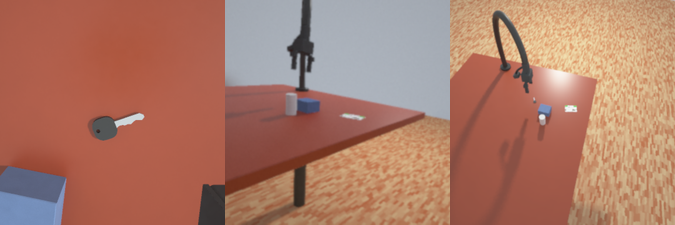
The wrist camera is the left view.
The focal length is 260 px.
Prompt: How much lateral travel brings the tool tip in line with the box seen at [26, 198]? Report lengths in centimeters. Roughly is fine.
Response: 5 cm to the left.

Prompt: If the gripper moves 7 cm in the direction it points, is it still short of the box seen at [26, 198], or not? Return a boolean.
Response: True

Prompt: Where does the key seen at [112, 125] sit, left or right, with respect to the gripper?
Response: Right.

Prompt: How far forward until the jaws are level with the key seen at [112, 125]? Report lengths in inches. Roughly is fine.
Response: 6 in.

